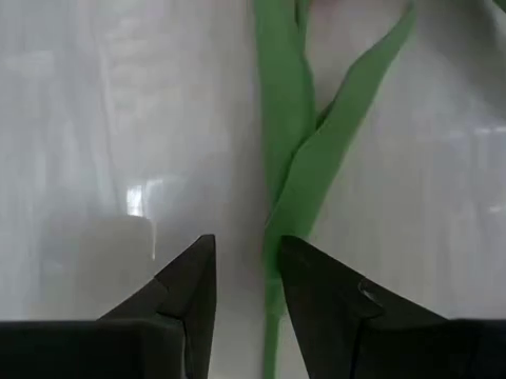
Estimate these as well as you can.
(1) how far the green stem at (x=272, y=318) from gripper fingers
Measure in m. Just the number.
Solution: 0.030
